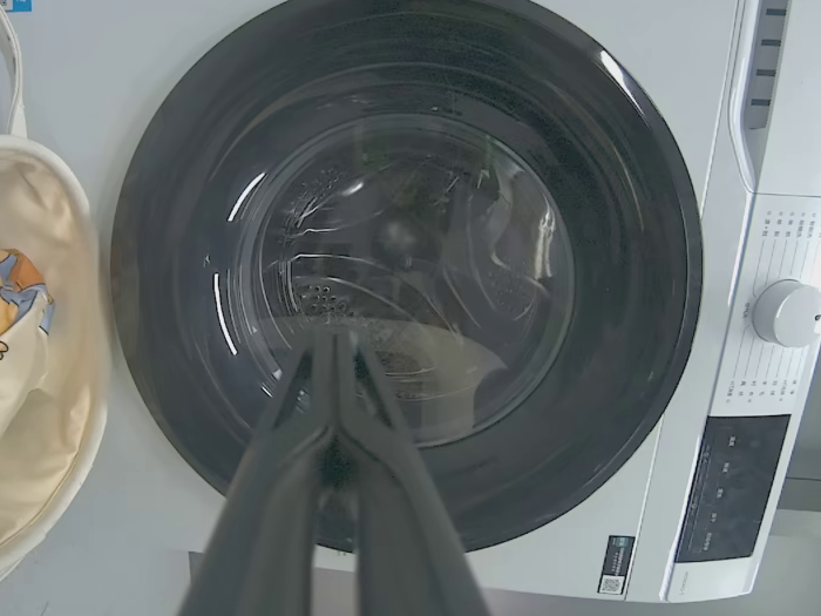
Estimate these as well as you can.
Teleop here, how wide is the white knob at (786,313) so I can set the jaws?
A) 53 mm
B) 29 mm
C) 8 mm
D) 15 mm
A
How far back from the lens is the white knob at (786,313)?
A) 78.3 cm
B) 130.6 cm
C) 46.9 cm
C
